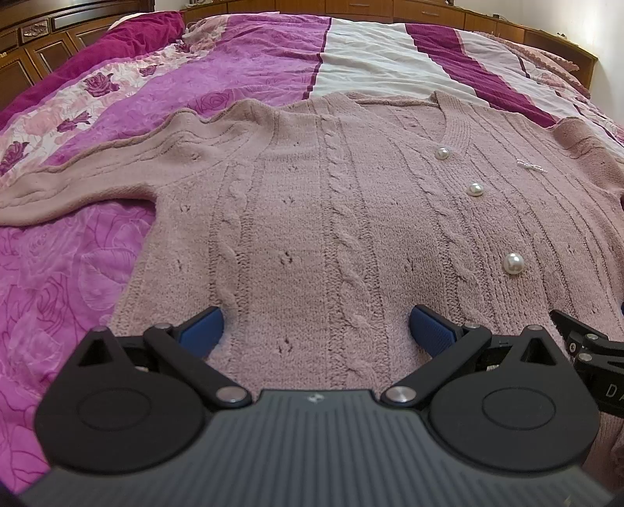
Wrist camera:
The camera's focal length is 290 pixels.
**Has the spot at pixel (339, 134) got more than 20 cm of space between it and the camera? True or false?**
true

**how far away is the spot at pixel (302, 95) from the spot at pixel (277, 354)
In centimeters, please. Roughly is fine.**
36

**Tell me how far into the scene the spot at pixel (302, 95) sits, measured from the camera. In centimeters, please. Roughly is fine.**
37

